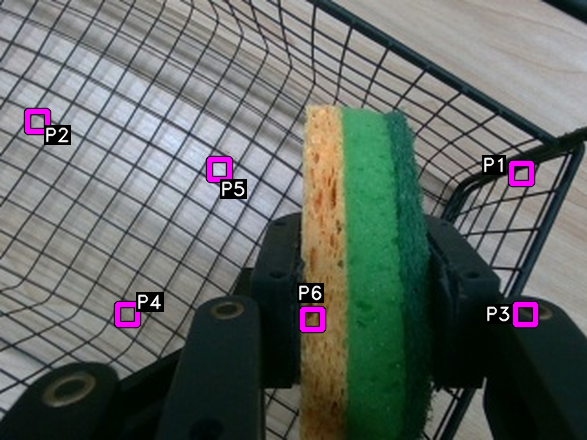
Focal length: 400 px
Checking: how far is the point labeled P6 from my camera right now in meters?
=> I'd estimate 0.076 m.
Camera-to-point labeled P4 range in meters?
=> Maybe 0.176 m.
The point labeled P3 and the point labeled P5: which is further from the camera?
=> The farther one is the point labeled P5.
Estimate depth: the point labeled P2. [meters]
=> The camera is 0.186 m from the point labeled P2.
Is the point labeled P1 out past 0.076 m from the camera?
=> yes
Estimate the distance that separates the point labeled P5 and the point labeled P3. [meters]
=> Roughly 0.144 m in a straight line.
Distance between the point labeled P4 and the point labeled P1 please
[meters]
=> My estimate is 0.193 m.
